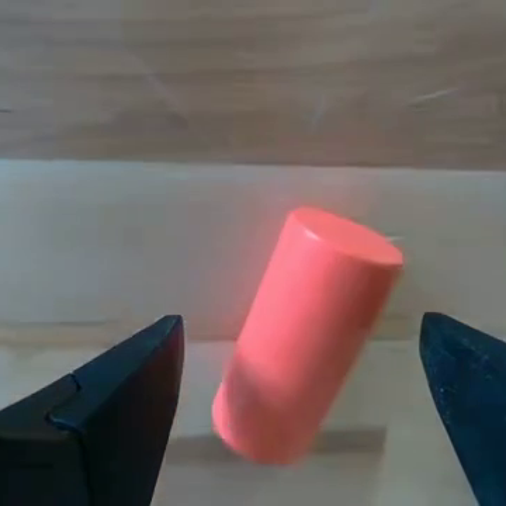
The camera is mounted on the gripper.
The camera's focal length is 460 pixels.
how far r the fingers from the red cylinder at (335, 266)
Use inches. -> 0.7 inches
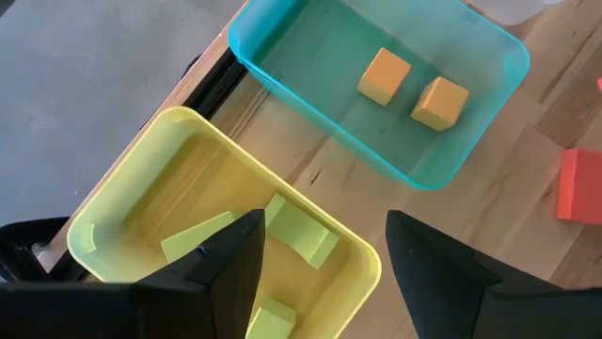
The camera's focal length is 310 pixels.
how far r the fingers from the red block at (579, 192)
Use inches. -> 10.2 inches
